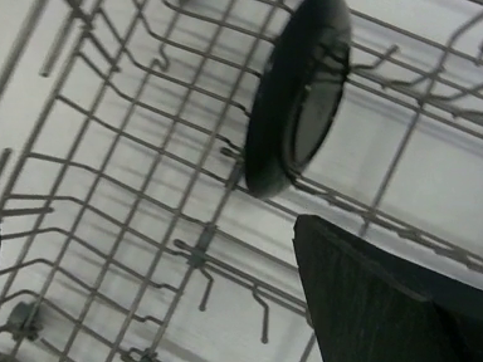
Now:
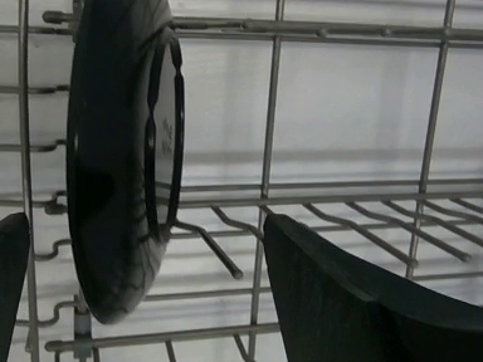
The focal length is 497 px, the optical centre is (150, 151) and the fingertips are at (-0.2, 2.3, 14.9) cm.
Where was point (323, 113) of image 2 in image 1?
[440, 191]
